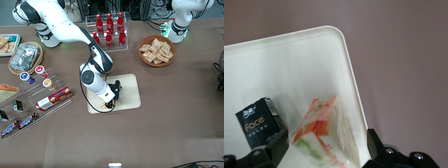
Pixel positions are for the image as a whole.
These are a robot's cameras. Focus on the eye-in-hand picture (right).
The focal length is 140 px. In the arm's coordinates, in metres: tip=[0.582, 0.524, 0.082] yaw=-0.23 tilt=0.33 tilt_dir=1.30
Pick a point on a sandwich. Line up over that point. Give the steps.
Sandwich: at (322, 133)
Where the gripper would land: (329, 129)
Gap right in the picture ≈ -0.008 m
Gap up in the picture ≈ -0.003 m
Picture right, in the arm's axes = (cos(yaw), sin(yaw)) = (cos(-0.23), sin(-0.23)) = (0.974, -0.228)
Picture up, in the arm's axes = (-sin(yaw), cos(yaw)) = (0.228, 0.974)
Move = gap right · picture right + gap up · picture up = -0.008 · (0.974, -0.228) + (-0.003) · (0.228, 0.974) = (-0.008, -0.001) m
New position = tip + move = (0.582, 0.524) + (-0.008, -0.001) = (0.574, 0.523) m
Distance to move = √((-0.008)² + (-0.001)²) = 0.008 m
Already lined up (within 0.02 m)? 0.008 < 0.02, so yes
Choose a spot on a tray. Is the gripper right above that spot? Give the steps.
Tray: at (294, 69)
Where the gripper would land: (329, 129)
Gap right in the picture ≈ -0.072 m
Gap up in the picture ≈ 0.103 m
Picture right, in the arm's axes = (cos(yaw), sin(yaw)) = (cos(-0.23), sin(-0.23)) = (0.974, -0.228)
Picture up, in the arm's axes = (-sin(yaw), cos(yaw)) = (0.228, 0.974)
Move = gap right · picture right + gap up · picture up = -0.072 · (0.974, -0.228) + 0.103 · (0.228, 0.974) = (-0.047, 0.117) m
New position = tip + move = (0.582, 0.524) + (-0.047, 0.117) = (0.535, 0.641) m
Distance to move = √((-0.047)² + 0.117²) = 0.126 m
Lined up (within 0.02 m)? 0.126 ≥ 0.02, so no
